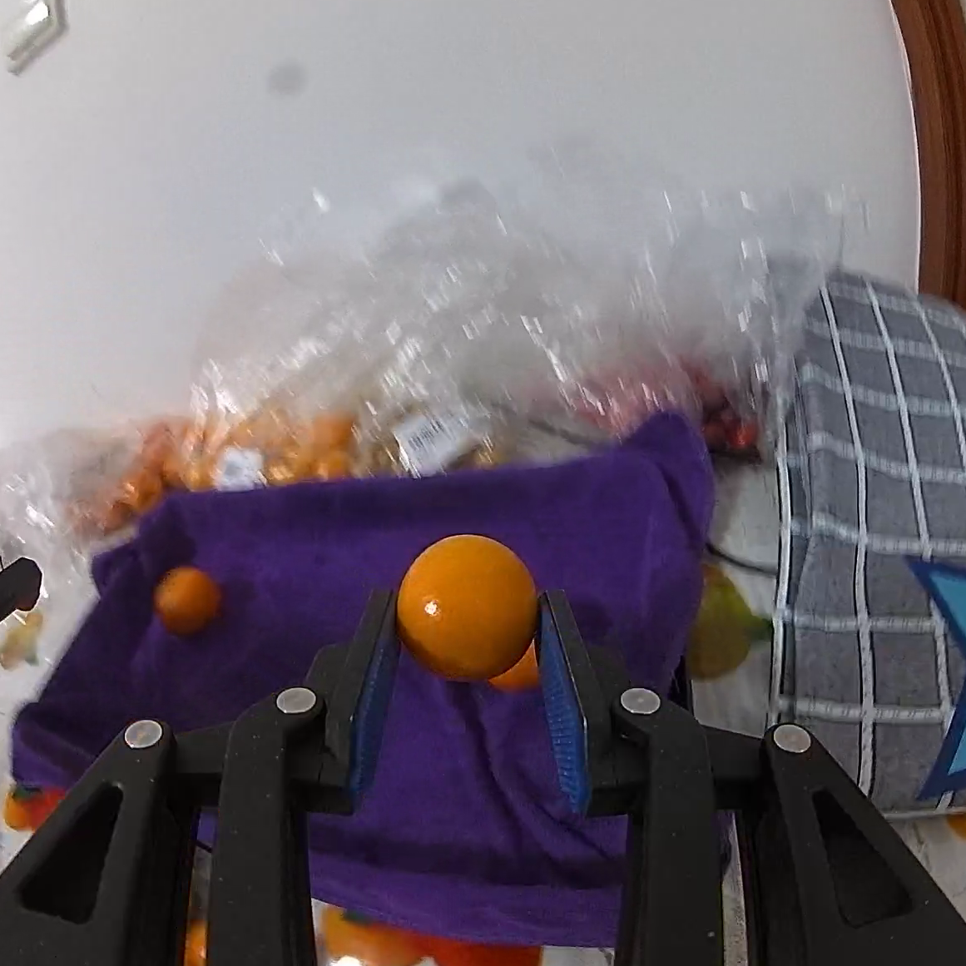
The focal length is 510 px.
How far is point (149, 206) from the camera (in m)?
0.346
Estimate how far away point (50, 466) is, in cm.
34.0
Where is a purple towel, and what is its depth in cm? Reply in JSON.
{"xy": [464, 840], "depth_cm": 15.2}
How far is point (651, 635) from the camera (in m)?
0.182
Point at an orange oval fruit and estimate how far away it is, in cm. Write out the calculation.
Pixel: (464, 596)
Edges: (466, 535), (466, 679)
Size in pixels = 679 - 535 = 144 px
Actual size ≈ 3.2 cm
Distance = focal length * actual size / size in pixels = 510 * 3.2 / 144 = 11.3 cm
